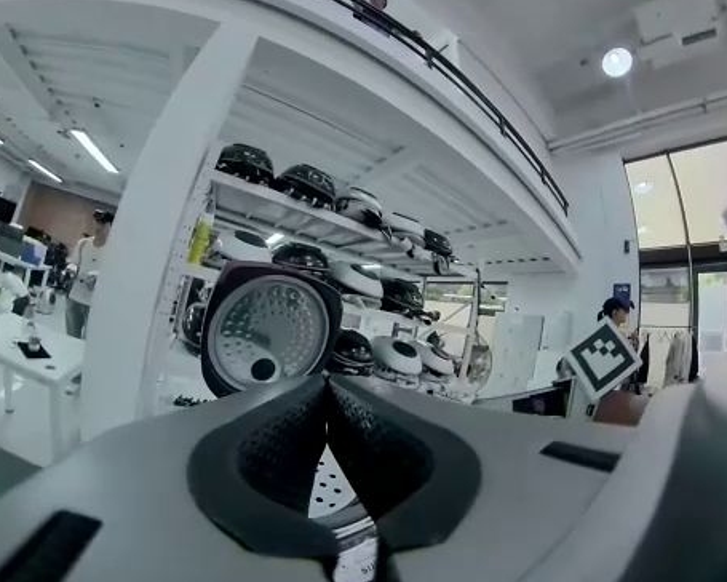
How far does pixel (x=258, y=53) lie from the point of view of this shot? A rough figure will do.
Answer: The depth is 86cm.
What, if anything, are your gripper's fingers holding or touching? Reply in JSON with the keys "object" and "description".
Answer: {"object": "unidentified item", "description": "a light-coloured piece with dark round holes, seen between the black fingertips; it isn't clear whether they are gripping it"}
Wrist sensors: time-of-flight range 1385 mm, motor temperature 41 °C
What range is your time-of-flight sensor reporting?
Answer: It is reporting 1385 mm.
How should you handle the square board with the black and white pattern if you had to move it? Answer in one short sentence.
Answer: Hold it by its edges so the printed pattern stays clean and uncovered.
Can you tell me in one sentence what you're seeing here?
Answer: I see a bright, white indoor space with shelves of black and white rounded objects, a couple of people in the background, and my gripper's dark fingers in the foreground.
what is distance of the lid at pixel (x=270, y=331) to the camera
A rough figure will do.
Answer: Estimated at 43cm.
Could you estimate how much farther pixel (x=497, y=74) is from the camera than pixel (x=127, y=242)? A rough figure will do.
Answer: By about 213cm.
